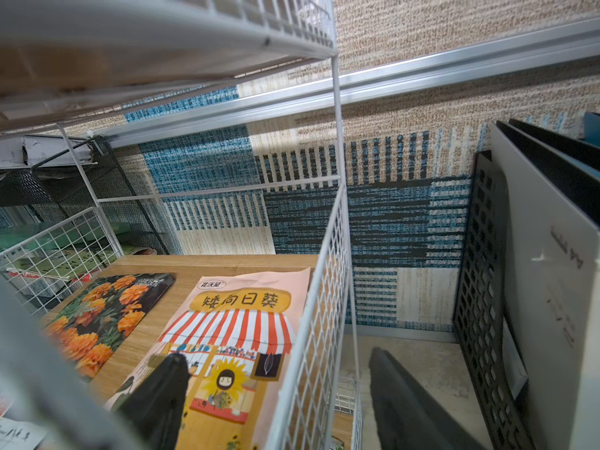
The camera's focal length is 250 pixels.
range the surface at 462,253 to the pink sunflower bag at 240,330 - 370 mm
straight-line distance the surface at 387,167 to the surface at 380,432 - 332 mm
depth of the pink sunflower bag at 240,330 - 176 mm
farther from lens, the surface at 387,167 or the surface at 379,285 - the surface at 379,285
